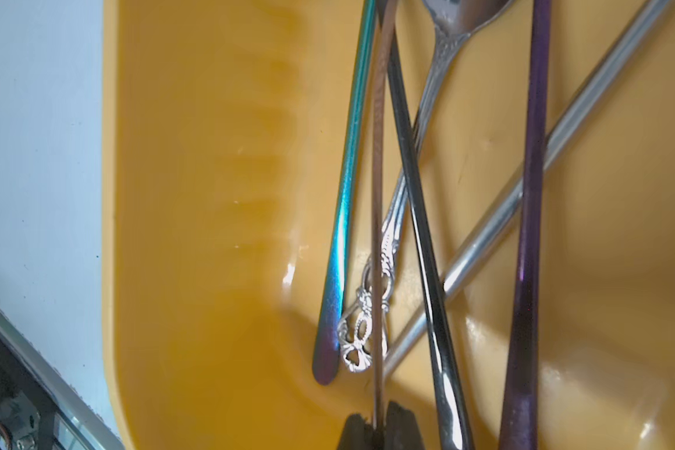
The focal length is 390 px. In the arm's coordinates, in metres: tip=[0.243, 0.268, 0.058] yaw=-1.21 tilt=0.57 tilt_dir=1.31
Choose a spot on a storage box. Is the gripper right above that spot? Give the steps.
Storage box: pixel (221, 141)
Where the gripper would land: (422, 340)
Offset right in the picture ≈ -0.054 m
Offset up in the picture ≈ 0.063 m
Picture right, in the arm's axes = (cos(yaw), sin(yaw)) = (cos(-1.21), sin(-1.21)) = (0.353, -0.936)
Picture up, in the arm's axes = (-sin(yaw), cos(yaw)) = (0.936, 0.353)
Move = offset right × picture right + offset up × picture up = -0.054 × (0.353, -0.936) + 0.063 × (0.936, 0.353) = (0.040, 0.073) m
Goal = tip + move = (0.243, 0.268) + (0.040, 0.073) = (0.283, 0.341) m
Length of the move = √(0.040² + 0.073²) = 0.083 m
Lined up (within 0.02 m)? 0.083 ≥ 0.02, so no
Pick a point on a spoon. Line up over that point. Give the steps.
Spoon: pixel (380, 141)
Where the gripper would land: (422, 340)
Offset right in the picture ≈ -0.014 m
Offset up in the picture ≈ 0.064 m
Picture right, in the arm's axes = (cos(yaw), sin(yaw)) = (cos(-1.21), sin(-1.21)) = (0.353, -0.936)
Picture up, in the arm's axes = (-sin(yaw), cos(yaw)) = (0.936, 0.353)
Move = offset right × picture right + offset up × picture up = -0.014 × (0.353, -0.936) + 0.064 × (0.936, 0.353) = (0.055, 0.036) m
Goal = tip + move = (0.243, 0.268) + (0.055, 0.036) = (0.298, 0.304) m
Length of the move = √(0.055² + 0.036²) = 0.066 m
Already lined up (within 0.02 m)? 0.066 ≥ 0.02, so no
